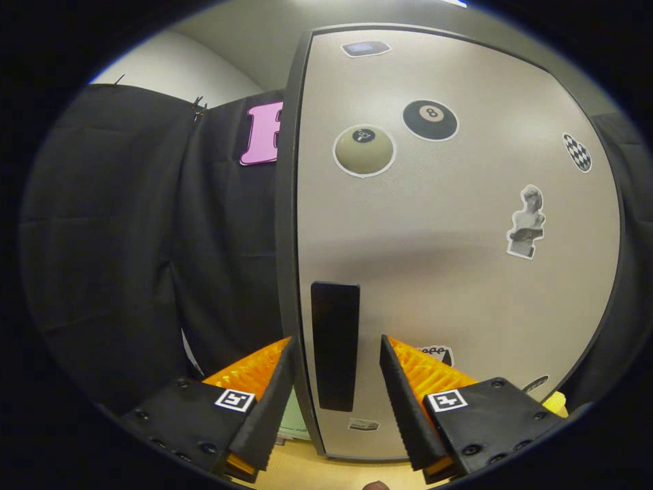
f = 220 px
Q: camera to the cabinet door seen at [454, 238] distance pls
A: about 133 millimeters
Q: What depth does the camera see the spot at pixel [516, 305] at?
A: about 120 millimeters
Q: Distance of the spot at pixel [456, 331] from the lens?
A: about 135 millimeters
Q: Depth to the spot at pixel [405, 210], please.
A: about 140 millimeters
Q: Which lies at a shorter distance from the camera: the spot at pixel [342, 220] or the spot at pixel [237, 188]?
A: the spot at pixel [342, 220]
